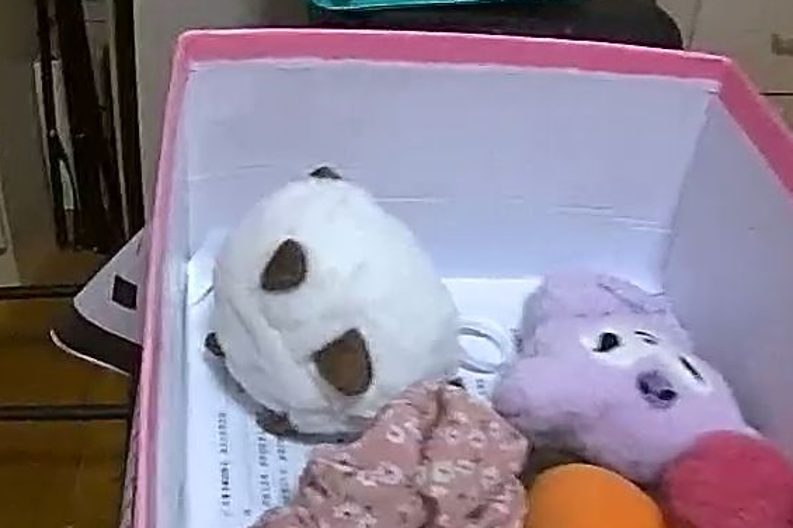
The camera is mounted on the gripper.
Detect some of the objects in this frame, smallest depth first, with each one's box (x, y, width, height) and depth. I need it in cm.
white panda plush toy: [206, 169, 254, 269]; 31.6 cm
purple plush toy: [493, 271, 258, 213]; 34.0 cm

